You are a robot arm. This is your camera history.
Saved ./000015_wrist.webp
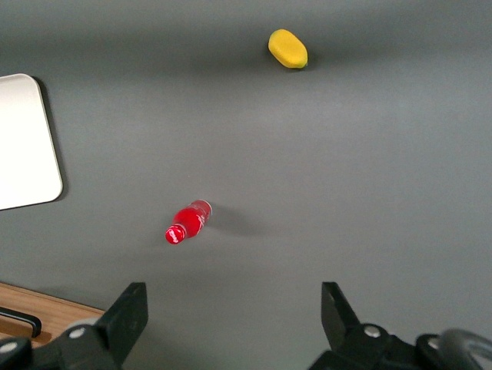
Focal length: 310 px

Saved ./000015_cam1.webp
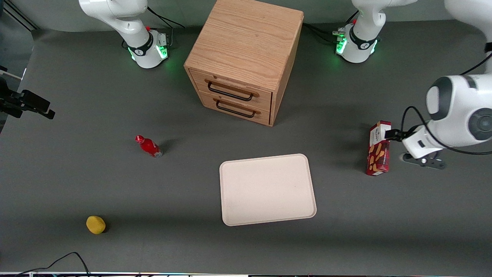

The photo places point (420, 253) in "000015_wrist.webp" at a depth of 62.5 centimeters.
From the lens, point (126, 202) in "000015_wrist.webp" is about 62.7 centimeters away.
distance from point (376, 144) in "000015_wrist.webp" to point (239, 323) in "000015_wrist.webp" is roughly 46.7 centimeters
